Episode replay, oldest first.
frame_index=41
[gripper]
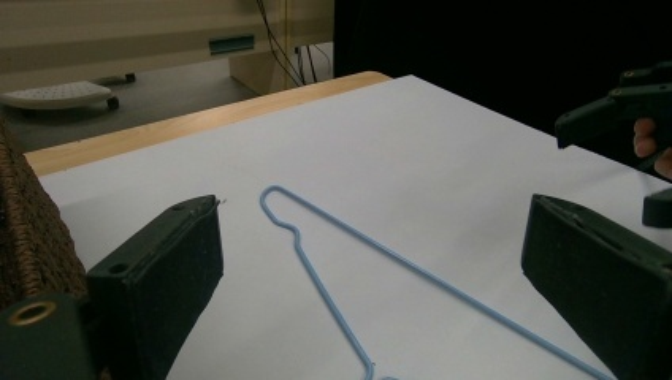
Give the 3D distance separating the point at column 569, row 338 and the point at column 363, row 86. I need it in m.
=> 0.528m.
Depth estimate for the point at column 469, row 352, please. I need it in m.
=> 0.252m.
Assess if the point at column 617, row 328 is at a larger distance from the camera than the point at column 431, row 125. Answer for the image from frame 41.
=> No.
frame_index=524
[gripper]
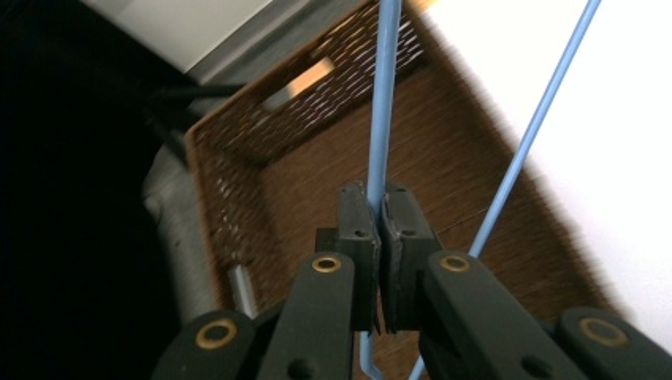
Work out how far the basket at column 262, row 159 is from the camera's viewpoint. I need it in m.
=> 0.436m.
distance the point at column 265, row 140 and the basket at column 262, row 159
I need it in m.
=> 0.033m.
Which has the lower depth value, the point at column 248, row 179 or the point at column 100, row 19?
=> The point at column 248, row 179.
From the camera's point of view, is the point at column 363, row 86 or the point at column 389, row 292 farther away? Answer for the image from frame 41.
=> The point at column 363, row 86.
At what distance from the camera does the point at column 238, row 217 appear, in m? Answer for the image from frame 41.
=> 0.339m.
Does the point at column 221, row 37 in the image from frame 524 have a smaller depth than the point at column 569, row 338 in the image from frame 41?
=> No.
